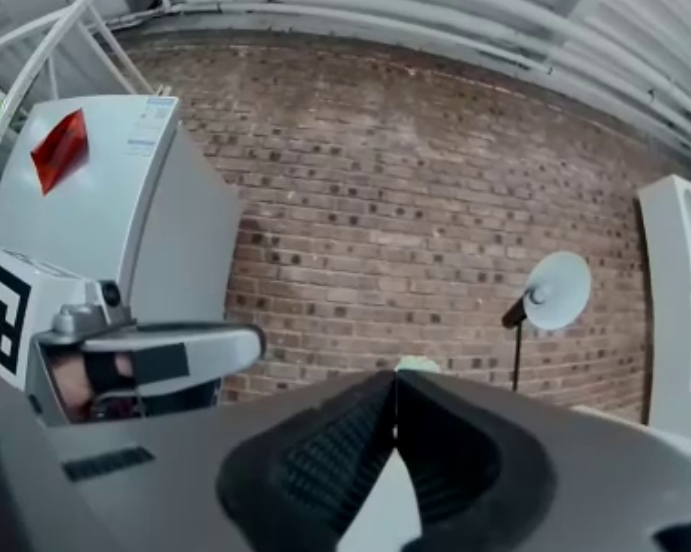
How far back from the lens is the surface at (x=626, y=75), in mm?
857 mm
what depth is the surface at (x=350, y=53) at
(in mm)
1140 mm
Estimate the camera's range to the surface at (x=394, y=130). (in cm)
109.5 cm
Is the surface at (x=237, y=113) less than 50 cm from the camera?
no
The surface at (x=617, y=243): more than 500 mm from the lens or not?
yes
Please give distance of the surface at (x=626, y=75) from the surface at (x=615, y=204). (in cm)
88.2 cm
